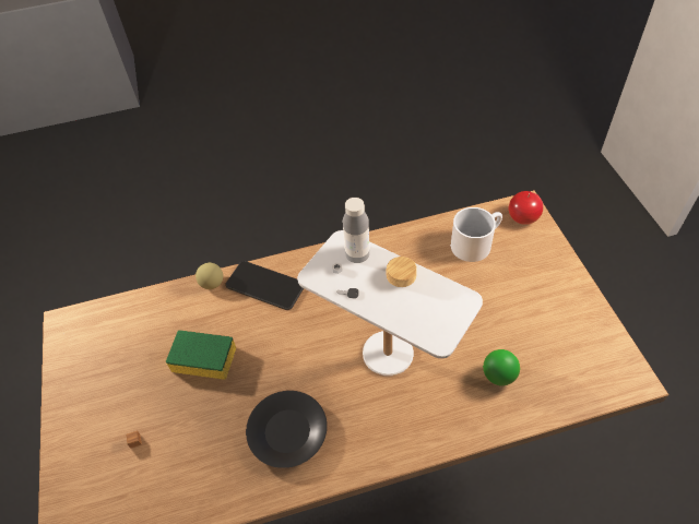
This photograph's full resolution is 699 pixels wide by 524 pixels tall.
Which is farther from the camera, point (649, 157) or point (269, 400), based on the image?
point (649, 157)

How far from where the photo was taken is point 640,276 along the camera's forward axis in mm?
2047

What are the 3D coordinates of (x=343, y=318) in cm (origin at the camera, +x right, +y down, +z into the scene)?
(-1.2, 11.5, 127.8)

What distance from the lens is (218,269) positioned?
1.315 m

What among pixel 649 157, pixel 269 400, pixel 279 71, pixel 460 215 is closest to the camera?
pixel 269 400

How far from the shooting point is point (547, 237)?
1.381m

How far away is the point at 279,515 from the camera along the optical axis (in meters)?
1.059

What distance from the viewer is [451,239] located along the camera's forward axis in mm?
1361

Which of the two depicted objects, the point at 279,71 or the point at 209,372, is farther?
the point at 279,71

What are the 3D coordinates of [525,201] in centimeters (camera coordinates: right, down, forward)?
(38.2, -13.1, 135.9)

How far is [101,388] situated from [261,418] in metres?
0.328

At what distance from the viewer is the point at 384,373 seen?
1188 millimetres

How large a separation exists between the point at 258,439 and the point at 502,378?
0.451m

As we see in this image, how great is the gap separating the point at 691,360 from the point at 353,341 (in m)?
1.183

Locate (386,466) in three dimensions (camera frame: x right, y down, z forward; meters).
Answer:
(0.063, 0.355, 1.087)

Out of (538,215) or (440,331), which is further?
(538,215)

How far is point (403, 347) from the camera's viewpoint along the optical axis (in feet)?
4.003

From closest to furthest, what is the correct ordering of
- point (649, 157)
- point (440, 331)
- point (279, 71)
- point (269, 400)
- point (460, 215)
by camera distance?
point (440, 331) → point (269, 400) → point (460, 215) → point (649, 157) → point (279, 71)

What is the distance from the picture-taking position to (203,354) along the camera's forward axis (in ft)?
3.924

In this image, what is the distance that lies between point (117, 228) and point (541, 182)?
156.8cm

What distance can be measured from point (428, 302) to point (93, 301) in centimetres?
74.1

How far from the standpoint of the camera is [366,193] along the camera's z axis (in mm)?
2337

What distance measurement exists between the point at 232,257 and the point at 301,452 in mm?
1183
